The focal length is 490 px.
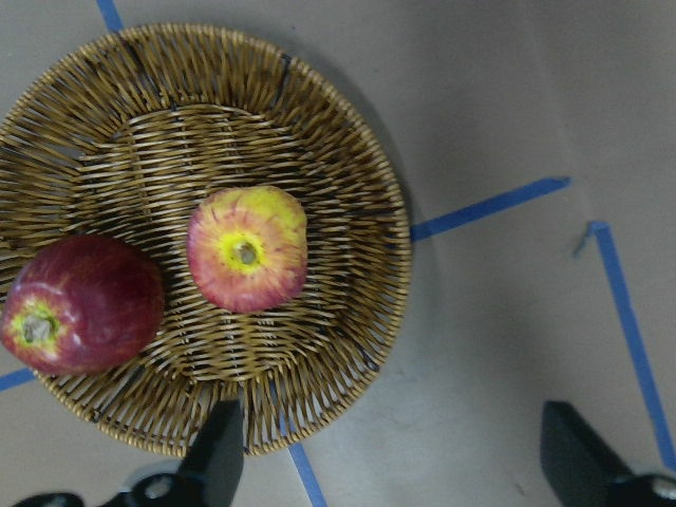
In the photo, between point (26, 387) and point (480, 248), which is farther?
point (26, 387)

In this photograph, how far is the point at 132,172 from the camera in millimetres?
303

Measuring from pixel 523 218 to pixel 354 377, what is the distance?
145 mm

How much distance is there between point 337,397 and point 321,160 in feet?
0.471

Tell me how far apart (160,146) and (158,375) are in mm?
148

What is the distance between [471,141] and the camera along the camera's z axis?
0.987 feet

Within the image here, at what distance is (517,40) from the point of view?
29.0 cm

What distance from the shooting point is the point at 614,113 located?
295 millimetres

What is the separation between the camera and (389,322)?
284 mm

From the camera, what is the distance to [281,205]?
0.251m

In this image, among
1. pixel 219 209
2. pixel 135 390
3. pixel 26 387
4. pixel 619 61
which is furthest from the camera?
pixel 26 387

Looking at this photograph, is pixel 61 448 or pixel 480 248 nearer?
pixel 480 248

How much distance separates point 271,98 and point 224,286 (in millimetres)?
113

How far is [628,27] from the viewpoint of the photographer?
0.939 feet

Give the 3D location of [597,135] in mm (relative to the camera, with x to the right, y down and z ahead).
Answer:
(156, -73, 297)

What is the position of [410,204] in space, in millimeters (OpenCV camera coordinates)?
(44, -32, 309)

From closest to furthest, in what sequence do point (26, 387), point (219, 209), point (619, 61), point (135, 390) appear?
point (219, 209), point (619, 61), point (135, 390), point (26, 387)

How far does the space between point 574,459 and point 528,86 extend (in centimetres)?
23.5

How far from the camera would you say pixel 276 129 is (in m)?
0.296

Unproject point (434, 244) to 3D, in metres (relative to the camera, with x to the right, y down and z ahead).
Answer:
(0.060, -0.007, 0.313)

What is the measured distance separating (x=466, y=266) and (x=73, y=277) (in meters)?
0.226

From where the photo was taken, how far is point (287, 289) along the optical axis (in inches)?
10.04
